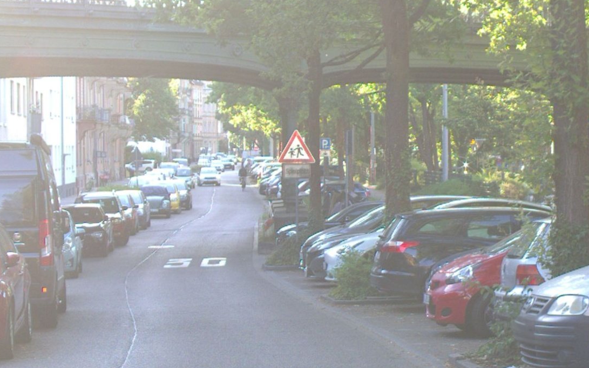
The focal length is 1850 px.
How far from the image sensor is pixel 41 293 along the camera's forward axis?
69.2 ft

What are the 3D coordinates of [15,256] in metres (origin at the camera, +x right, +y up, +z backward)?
(-2.96, -0.77, -19.65)

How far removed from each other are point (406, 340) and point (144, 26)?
2838cm

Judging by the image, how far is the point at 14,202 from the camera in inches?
936

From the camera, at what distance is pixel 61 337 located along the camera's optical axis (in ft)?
75.8

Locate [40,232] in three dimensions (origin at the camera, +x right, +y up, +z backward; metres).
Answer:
(-3.27, -0.63, -23.75)

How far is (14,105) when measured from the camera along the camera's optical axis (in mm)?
69764

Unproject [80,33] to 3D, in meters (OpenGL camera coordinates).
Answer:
(-5.50, 3.85, -47.68)

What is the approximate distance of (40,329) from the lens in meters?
21.6

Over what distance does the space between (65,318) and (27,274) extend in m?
4.49

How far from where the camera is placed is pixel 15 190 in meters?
23.8

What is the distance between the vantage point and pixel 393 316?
26066mm

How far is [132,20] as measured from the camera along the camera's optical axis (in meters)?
48.5

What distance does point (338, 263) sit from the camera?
31896mm
